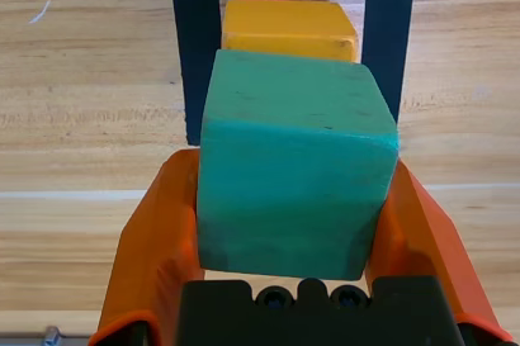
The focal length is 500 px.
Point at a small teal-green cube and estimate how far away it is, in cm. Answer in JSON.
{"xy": [292, 162], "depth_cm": 10.6}
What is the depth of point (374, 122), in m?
0.107
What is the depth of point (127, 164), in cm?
25.6
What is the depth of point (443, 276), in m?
0.093
